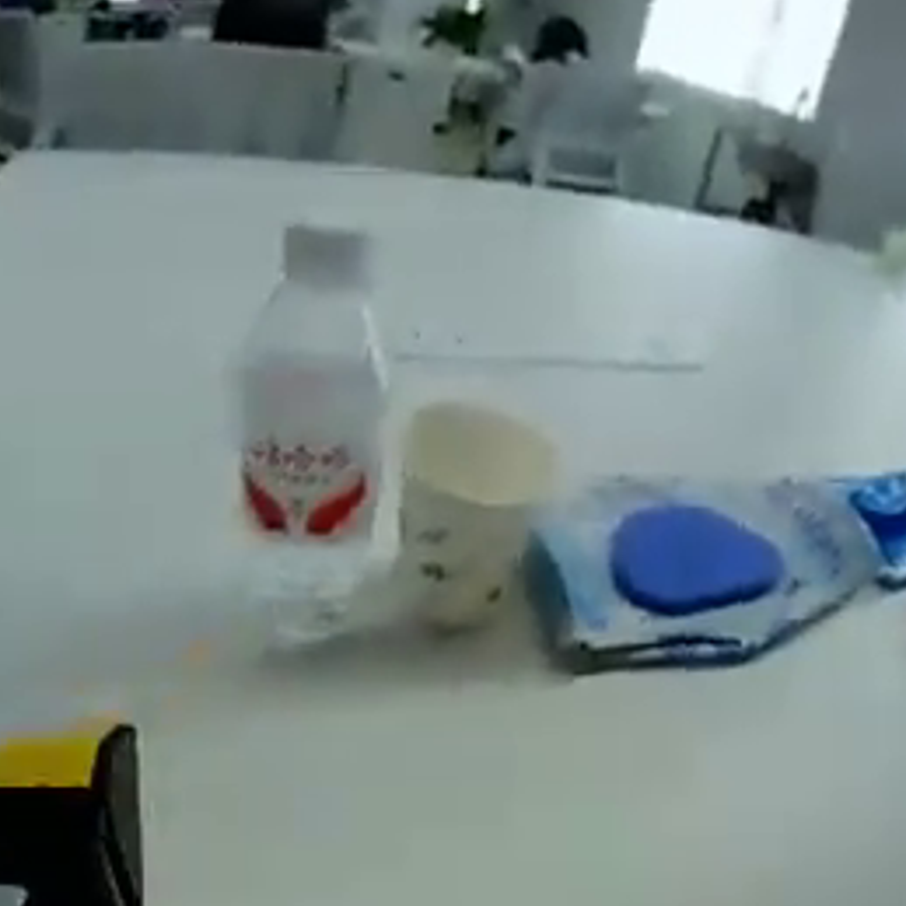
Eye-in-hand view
What distance separates the white paper cup at x=473, y=463 from the camera?
A: 15.2 centimeters B: 7.3 centimeters C: 3.5 centimeters D: 31.5 centimeters
Answer: D
Give me the longest visible dimension of the white paper cup at x=473, y=463.
A: 6.2 centimeters B: 4.0 centimeters C: 9.7 centimeters
Answer: C
